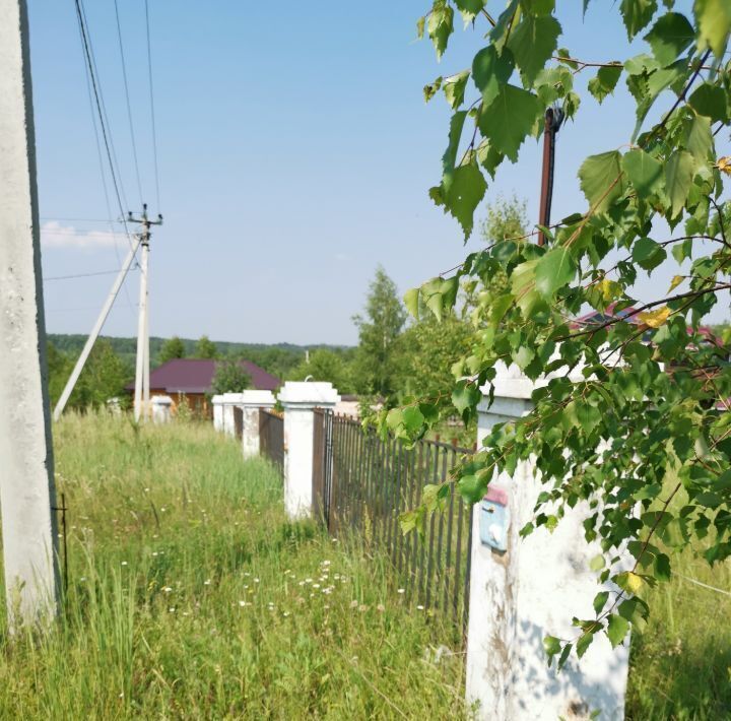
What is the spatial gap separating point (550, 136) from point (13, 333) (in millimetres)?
2989

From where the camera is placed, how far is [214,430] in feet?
45.5

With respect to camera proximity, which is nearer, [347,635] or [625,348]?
[625,348]

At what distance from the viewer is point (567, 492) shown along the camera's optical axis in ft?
7.15

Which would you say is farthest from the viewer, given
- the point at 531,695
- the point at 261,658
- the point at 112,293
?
the point at 112,293

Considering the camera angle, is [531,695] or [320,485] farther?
[320,485]

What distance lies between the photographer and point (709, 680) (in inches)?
129

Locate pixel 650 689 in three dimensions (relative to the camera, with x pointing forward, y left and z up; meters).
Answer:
(3.13, -1.41, -1.63)

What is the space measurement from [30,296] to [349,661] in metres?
2.47

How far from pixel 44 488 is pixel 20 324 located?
2.90ft

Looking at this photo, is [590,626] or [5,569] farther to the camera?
[5,569]

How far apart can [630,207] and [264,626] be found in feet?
10.1

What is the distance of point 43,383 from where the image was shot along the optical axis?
3.43 metres

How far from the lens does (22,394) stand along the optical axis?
131 inches

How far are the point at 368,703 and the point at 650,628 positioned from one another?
1947mm

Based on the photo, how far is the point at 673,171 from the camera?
75cm

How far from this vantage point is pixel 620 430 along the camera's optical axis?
6.63 feet

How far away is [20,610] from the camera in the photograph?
341 centimetres

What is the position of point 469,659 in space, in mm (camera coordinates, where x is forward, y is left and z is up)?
(2918, -479, -1377)

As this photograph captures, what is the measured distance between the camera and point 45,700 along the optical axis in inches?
111

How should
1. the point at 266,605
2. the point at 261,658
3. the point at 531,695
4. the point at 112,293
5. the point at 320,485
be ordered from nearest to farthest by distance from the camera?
the point at 531,695 < the point at 261,658 < the point at 266,605 < the point at 320,485 < the point at 112,293

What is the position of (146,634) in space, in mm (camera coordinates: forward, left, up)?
(3434, 1186, -1483)

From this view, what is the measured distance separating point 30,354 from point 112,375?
48499 millimetres
